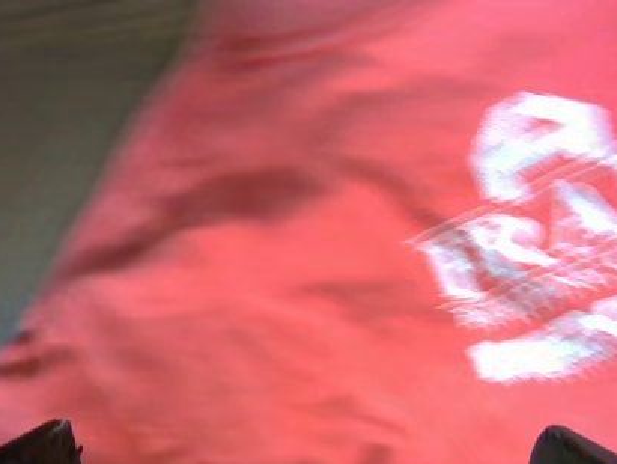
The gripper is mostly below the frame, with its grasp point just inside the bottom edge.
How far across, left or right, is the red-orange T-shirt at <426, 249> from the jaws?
5 centimetres to the right

